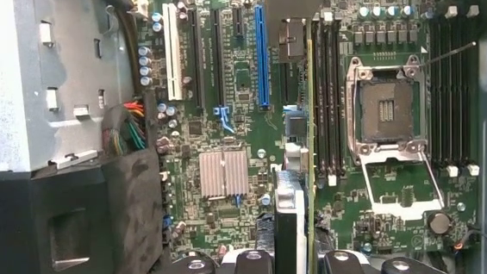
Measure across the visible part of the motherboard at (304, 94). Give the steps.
True size ≈ 30.4 cm
Edges: (157, 99), (475, 90)
Size in pixels = sqrt((475 - 157)^2 + (99 - 90)^2) = 318 px
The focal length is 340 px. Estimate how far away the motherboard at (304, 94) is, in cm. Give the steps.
Distance = focal length * true size / size in pixels = 340 * 30.4 / 318 = 32.5 cm
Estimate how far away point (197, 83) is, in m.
0.32
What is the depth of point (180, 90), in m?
0.31
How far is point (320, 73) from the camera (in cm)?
31.8
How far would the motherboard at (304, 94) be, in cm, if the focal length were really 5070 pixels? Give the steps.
Distance = focal length * true size / size in pixels = 5070 * 30.4 / 318 = 484.7 cm
